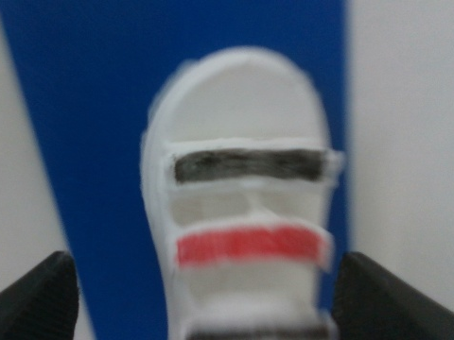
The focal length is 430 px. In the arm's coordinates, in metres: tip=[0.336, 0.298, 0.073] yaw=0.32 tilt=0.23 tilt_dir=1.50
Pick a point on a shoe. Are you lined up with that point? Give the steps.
Shoe: at (245, 190)
Where the gripper would land: (198, 258)
Gap right in the image ~ 0.018 m
Gap up in the image ~ 0.019 m
Image right, in the arm's axes = (cos(yaw), sin(yaw)) = (cos(0.32), sin(0.32)) = (0.949, 0.315)
Image up, in the arm's axes = (-sin(yaw), cos(yaw)) = (-0.315, 0.949)
Move = gap right * image right + gap up * image up = 0.018 * (0.949, 0.315) + 0.019 * (-0.315, 0.949) = (0.011, 0.024) m
New position = tip + move = (0.336, 0.298) + (0.011, 0.024) = (0.347, 0.322) m
Distance to move = sqrt(0.011**2 + 0.024**2) = 0.026 m
Lined up (within 0.02 m)? 0.026 >= 0.02, so no
